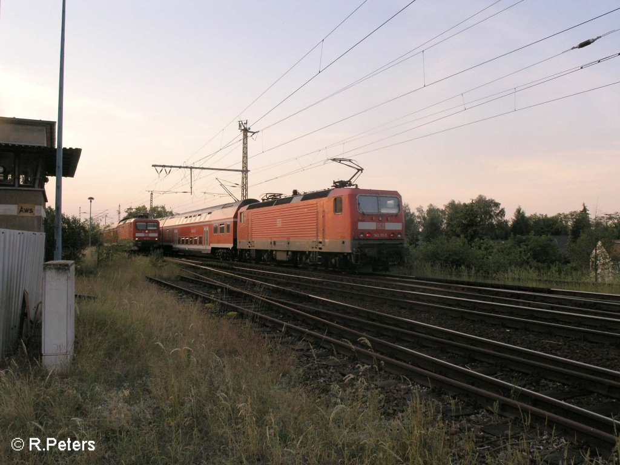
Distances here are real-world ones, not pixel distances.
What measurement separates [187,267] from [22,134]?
9.04m

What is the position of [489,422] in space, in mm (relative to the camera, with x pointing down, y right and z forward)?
(1698, 1601, 4109)

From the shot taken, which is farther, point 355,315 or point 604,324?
point 355,315

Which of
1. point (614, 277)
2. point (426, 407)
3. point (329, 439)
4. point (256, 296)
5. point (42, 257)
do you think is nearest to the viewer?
point (329, 439)

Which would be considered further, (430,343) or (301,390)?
(430,343)

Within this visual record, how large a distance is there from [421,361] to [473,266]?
527 inches

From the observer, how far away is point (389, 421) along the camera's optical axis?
4.05 metres

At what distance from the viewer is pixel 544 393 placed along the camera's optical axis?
15.5ft

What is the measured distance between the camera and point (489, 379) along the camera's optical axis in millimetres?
4855

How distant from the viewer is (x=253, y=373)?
519 centimetres

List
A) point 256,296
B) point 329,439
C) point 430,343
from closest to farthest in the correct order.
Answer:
point 329,439 < point 430,343 < point 256,296

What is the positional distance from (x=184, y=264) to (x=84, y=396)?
792 inches

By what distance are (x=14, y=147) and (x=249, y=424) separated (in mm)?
13023

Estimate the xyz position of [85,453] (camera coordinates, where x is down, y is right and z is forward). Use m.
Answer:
(1.60, -1.63, 3.34)

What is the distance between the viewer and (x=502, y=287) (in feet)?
42.0

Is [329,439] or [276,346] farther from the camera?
[276,346]

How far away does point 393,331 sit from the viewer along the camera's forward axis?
293 inches

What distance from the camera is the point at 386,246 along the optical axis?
16.5 meters

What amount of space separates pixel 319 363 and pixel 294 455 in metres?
2.72

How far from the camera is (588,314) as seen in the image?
28.2ft

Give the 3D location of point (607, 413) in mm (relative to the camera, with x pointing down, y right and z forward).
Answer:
(1655, 2717, 4207)

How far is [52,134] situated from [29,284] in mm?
13392

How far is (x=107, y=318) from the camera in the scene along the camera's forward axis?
7047 millimetres
